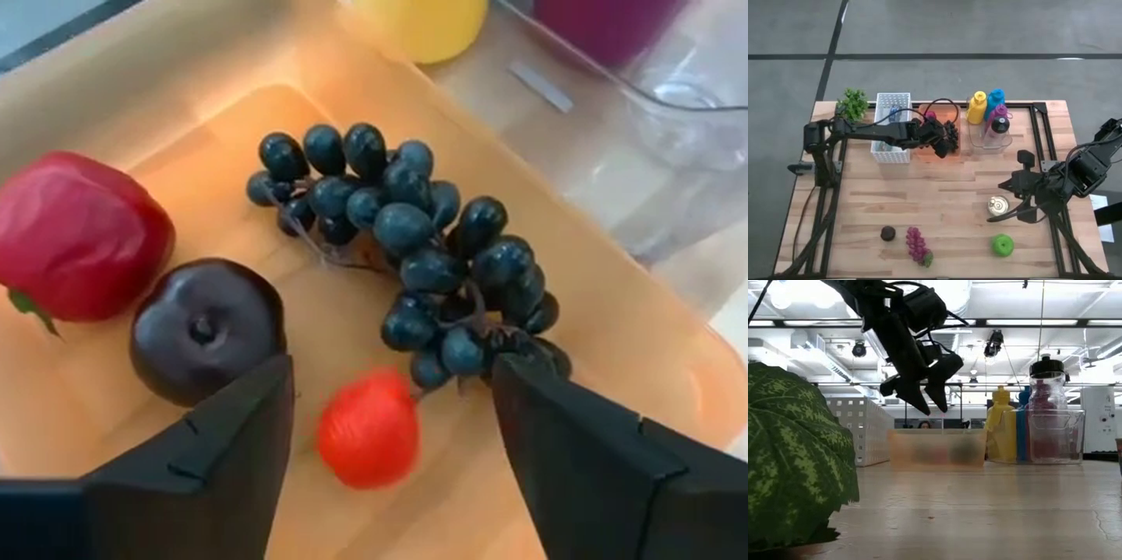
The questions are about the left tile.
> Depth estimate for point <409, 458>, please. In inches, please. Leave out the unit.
6.9
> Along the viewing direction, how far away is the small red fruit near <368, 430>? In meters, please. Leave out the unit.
0.169
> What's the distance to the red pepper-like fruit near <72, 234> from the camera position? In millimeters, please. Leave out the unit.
168
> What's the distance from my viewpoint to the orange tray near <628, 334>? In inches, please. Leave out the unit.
7.2
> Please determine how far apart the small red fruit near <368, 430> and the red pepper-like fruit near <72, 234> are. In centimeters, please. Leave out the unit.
12.1
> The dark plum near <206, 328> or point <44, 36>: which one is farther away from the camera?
point <44, 36>
